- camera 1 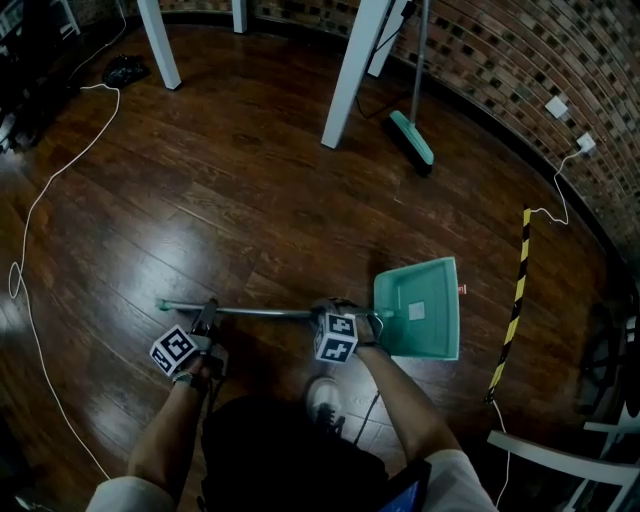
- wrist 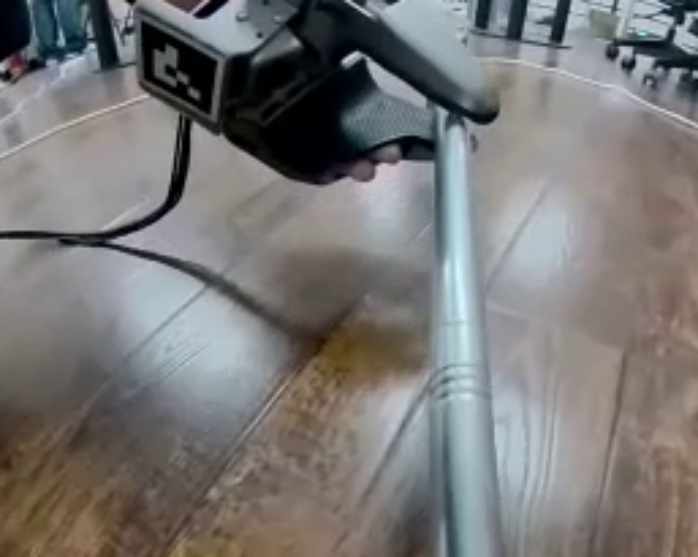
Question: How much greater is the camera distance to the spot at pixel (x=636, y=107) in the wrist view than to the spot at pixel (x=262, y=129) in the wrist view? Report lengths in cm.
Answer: 55 centimeters

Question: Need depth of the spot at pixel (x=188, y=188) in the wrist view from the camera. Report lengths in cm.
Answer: 43 centimeters

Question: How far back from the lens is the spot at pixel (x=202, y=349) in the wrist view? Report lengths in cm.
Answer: 24 centimeters

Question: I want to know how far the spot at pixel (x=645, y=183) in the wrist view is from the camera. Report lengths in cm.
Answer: 42 centimeters

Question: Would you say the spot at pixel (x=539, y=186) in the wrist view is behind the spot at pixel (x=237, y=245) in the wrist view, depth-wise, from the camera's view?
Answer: yes

